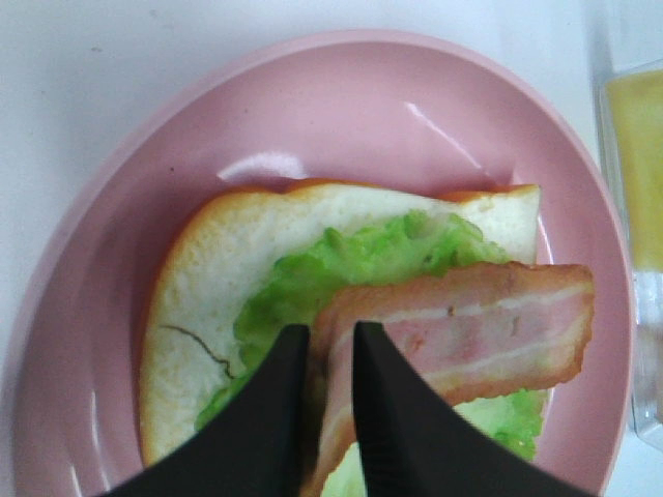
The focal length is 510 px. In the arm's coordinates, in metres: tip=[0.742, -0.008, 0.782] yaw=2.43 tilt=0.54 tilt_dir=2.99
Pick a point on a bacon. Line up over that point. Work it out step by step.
Bacon: at (487, 330)
Going straight down, the gripper lands at: (259, 312)
Gap right in the image ≈ 0.062 m
Gap up in the image ≈ -0.003 m
Image right, in the arm's axes = (cos(yaw), sin(yaw)) = (cos(2.43), sin(2.43)) = (-0.757, 0.653)
Image up, in the arm's axes = (-sin(yaw), cos(yaw)) = (-0.653, -0.757)
Move = gap right · image right + gap up · image up = 0.062 · (-0.757, 0.653) + (-0.003) · (-0.653, -0.757) = (-0.045, 0.043) m
Target = tip + move = (0.742, -0.008) + (-0.045, 0.043) = (0.697, 0.035) m
Distance to move = √((-0.045)² + 0.043²) = 0.062 m
Lined up before the move (within 0.02 m)? 0.062 ≥ 0.02, so no
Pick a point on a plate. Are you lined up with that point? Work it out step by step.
Plate: at (404, 111)
Going straight down, the gripper lands at: (259, 312)
Gap right in the image ≈ 0.047 m
Gap up in the image ≈ 0.066 m
Image right, in the arm's axes = (cos(yaw), sin(yaw)) = (cos(2.43), sin(2.43)) = (-0.757, 0.653)
Image up, in the arm's axes = (-sin(yaw), cos(yaw)) = (-0.653, -0.757)
Move = gap right · image right + gap up · image up = 0.047 · (-0.757, 0.653) + 0.066 · (-0.653, -0.757) = (-0.079, -0.019) m
Target = tip + move = (0.742, -0.008) + (-0.079, -0.019) = (0.663, -0.027) m
Distance to move = √((-0.079)² + (-0.019)²) = 0.081 m
Lined up (within 0.02 m)? 0.081 ≥ 0.02, so no
